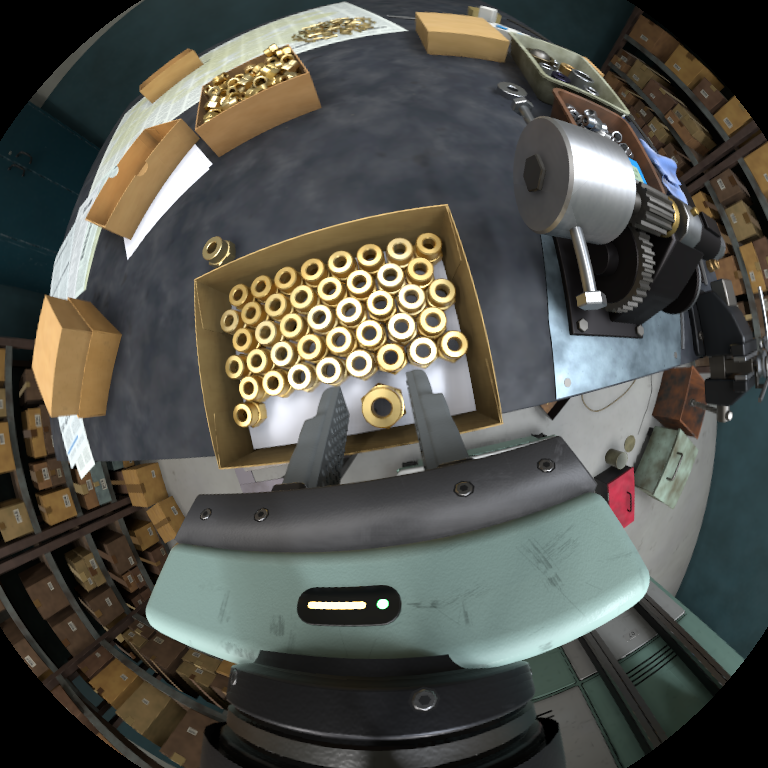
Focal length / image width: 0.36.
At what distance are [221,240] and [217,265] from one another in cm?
2.5

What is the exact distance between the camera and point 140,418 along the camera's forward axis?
9.29 inches

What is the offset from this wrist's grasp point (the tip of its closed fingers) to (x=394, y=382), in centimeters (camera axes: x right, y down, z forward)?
(1.1, -0.7, 3.6)

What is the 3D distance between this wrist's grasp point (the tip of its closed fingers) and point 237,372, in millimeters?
104

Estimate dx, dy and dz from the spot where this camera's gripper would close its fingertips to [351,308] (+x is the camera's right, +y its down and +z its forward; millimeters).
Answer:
(-19, -60, 37)

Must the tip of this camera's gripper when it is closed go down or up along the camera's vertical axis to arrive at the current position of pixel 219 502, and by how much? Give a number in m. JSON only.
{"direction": "down", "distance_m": 0.029}

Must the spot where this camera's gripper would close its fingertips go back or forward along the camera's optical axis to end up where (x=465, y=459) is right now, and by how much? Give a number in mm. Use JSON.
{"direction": "back", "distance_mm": 74}

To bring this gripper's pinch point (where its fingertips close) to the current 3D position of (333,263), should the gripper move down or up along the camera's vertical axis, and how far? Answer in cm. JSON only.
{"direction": "up", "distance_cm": 8.6}

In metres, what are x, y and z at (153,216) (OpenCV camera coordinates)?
(-0.322, -0.234, 0.234)

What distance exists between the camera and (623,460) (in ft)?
2.735

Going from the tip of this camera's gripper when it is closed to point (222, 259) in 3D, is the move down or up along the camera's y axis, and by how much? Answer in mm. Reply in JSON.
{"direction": "up", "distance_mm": 124}

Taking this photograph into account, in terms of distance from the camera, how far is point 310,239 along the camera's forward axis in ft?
0.504

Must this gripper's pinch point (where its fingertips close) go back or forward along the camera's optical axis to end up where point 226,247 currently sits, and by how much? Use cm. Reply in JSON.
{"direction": "forward", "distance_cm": 5.4}

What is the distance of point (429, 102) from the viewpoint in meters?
0.203

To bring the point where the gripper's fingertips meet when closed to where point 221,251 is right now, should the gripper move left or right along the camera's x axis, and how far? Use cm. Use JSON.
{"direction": "left", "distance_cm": 14.6}

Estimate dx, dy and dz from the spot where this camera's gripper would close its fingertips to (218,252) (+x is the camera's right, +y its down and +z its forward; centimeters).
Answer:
(-14.7, -12.6, 4.7)

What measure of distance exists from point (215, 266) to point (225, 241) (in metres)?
0.027

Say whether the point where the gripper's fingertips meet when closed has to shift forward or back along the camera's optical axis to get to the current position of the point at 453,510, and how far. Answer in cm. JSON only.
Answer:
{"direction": "back", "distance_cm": 10.1}

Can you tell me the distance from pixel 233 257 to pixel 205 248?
31 mm

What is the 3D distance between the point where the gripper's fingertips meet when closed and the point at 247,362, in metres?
0.096
